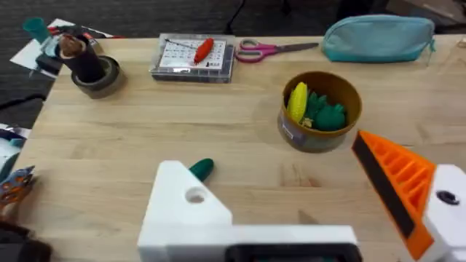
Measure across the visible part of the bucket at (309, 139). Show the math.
Real size ≈ 15.6 cm
Edge pixels: (313, 152), (327, 73)
Size in the image = √((327 − 313)² + (152 − 73)²) = 80 px
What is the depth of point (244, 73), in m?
0.668
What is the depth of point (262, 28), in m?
2.162
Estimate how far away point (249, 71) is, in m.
0.668
